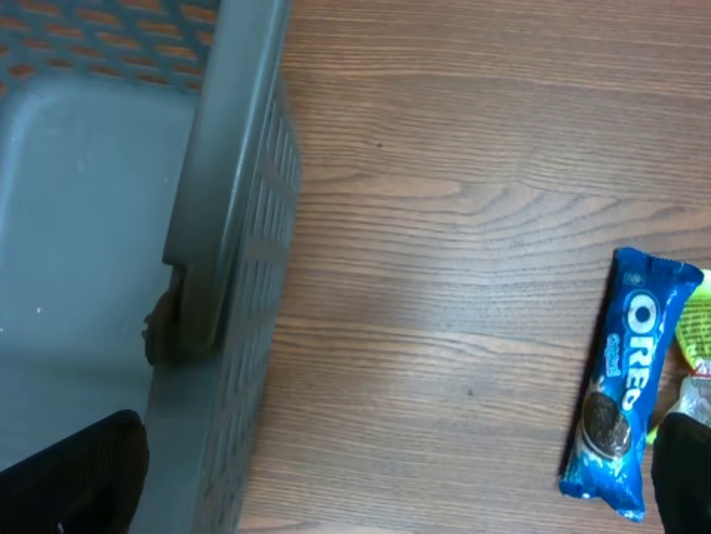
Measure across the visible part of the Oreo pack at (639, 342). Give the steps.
Physical span: about 18.5 cm
Edges: (601, 496), (661, 259)
Span in the image = sqrt((661 - 601)^2 + (496 - 259)^2) = 244 px
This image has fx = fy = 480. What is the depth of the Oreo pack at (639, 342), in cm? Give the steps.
Depth = focal length * physical span / span in the image = 480 * 18.5 / 244 = 36.4 cm
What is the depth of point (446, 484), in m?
0.388
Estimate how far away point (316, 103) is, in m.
0.395
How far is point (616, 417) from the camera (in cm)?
35.4
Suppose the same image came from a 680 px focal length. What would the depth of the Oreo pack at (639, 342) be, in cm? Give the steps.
Depth = focal length * physical span / span in the image = 680 * 18.5 / 244 = 51.6 cm
